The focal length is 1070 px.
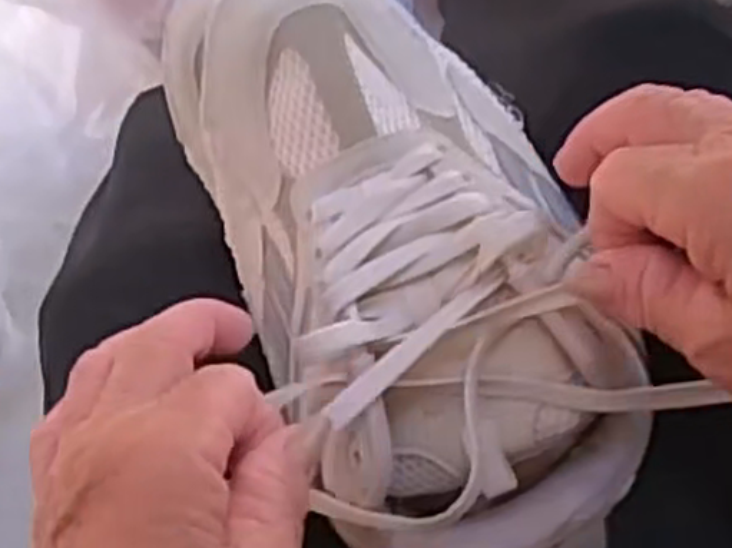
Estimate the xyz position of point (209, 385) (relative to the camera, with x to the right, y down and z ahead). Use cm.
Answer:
(-4.4, 3.1, 30.0)

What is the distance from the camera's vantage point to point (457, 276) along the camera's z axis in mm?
341

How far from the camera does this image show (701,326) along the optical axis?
0.268 m

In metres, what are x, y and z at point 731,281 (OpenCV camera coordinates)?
(0.089, 0.002, 0.257)

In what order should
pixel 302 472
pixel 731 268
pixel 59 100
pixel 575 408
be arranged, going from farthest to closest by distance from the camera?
pixel 59 100 → pixel 575 408 → pixel 302 472 → pixel 731 268

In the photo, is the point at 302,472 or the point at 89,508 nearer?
the point at 89,508

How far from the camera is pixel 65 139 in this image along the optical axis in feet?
2.243

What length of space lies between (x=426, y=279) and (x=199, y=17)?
0.418ft

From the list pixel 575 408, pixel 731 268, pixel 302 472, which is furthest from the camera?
pixel 575 408

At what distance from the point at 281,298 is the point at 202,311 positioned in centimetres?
5.2

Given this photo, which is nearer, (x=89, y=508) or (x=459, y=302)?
(x=89, y=508)

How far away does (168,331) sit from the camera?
0.315m

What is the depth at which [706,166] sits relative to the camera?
10.43 inches

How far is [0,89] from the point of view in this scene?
0.658 metres

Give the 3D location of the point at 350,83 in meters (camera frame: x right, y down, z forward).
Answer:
(-0.005, -0.063, 0.354)

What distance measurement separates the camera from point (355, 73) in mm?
359

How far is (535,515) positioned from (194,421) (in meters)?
0.129

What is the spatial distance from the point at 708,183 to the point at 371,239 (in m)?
0.119

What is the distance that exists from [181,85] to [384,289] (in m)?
0.119

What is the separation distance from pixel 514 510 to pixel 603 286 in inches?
3.67

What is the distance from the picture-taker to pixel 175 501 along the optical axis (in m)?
0.262

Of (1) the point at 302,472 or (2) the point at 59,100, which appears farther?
(2) the point at 59,100

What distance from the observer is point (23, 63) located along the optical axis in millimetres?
687
